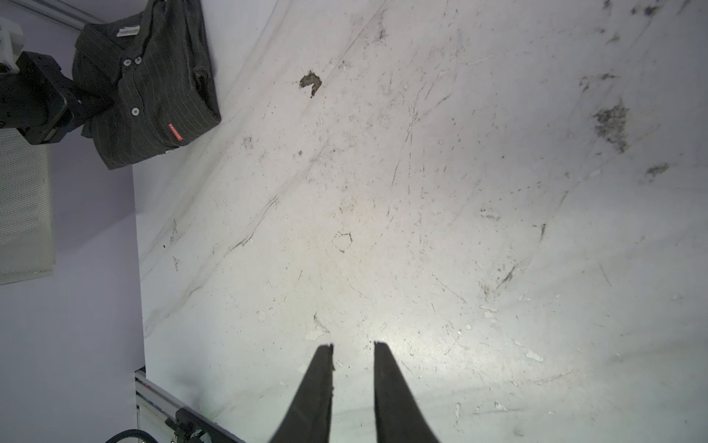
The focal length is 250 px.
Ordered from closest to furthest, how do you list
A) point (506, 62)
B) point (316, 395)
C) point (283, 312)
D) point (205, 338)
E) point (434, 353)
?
point (316, 395)
point (506, 62)
point (434, 353)
point (283, 312)
point (205, 338)

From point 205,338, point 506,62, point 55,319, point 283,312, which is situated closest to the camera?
point 506,62

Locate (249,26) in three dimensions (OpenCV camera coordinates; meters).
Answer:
(-0.133, -0.233, 0.328)

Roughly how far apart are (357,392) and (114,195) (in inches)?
24.94

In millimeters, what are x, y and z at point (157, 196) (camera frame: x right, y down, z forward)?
(-380, -33, 488)

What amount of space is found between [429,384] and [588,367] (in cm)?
11.1

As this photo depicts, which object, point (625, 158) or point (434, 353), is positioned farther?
point (434, 353)

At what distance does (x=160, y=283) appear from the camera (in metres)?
0.488

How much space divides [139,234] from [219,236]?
0.309 meters

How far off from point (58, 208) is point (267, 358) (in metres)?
0.517

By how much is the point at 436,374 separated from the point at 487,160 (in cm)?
17.1

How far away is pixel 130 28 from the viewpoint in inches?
16.16

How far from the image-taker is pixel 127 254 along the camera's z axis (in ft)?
1.827

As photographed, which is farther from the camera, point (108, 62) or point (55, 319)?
point (55, 319)

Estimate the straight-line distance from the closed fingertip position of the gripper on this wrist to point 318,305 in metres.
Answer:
0.193

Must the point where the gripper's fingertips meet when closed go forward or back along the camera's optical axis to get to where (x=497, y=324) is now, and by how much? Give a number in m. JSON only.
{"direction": "forward", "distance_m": 0.093}

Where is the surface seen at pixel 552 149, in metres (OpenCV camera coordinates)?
(0.137, -0.042, 0.168)

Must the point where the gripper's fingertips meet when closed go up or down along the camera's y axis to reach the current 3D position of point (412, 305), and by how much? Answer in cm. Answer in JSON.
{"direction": "down", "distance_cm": 2.5}

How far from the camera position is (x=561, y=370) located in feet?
0.553

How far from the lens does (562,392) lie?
0.553ft

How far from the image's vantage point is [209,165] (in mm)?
387

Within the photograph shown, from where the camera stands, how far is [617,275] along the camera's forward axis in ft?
0.502

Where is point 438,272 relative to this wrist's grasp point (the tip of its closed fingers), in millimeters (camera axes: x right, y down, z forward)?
(75, -5, 115)

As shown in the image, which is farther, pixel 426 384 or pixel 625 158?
pixel 426 384

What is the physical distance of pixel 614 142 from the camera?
152mm

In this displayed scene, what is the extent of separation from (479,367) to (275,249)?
23.9 cm

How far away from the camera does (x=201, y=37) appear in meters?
0.380
